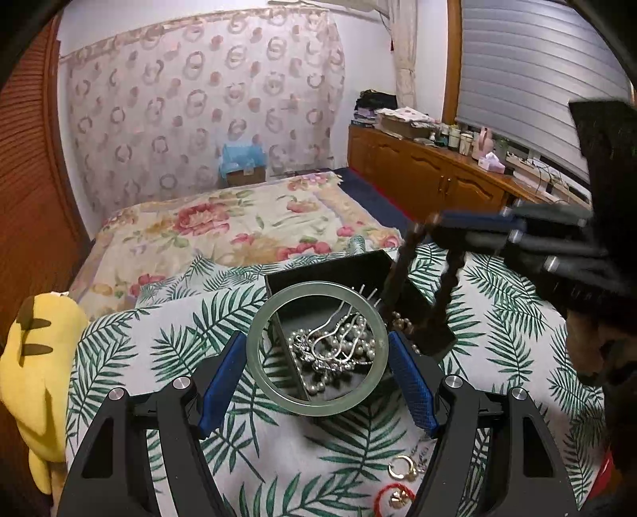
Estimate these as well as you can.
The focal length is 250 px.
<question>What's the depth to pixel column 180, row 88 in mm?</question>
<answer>1197</answer>
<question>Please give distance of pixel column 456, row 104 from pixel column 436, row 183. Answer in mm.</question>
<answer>820</answer>
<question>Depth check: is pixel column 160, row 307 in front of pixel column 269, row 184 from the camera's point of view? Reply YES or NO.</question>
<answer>YES</answer>
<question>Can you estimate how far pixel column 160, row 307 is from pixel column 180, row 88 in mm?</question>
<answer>1855</answer>
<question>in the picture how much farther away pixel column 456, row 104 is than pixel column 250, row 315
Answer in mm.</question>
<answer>1100</answer>
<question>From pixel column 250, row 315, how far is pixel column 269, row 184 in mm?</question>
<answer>1134</answer>
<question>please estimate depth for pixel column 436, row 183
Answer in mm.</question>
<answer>1329</answer>
